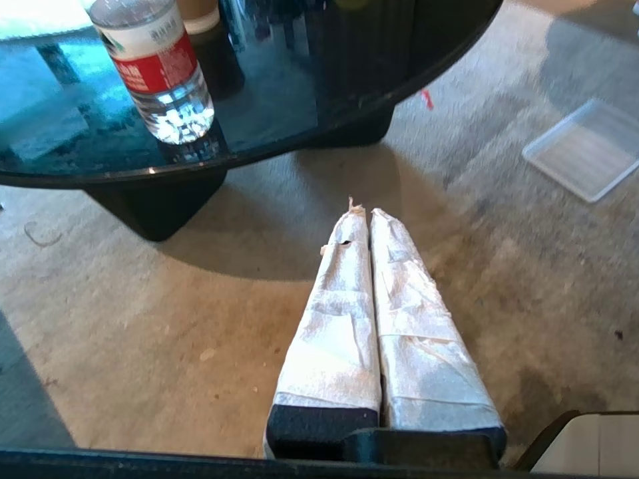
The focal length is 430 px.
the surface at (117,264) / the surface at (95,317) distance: 11.5 cm
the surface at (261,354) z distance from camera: 74.3 cm
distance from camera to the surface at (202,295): 81.5 cm
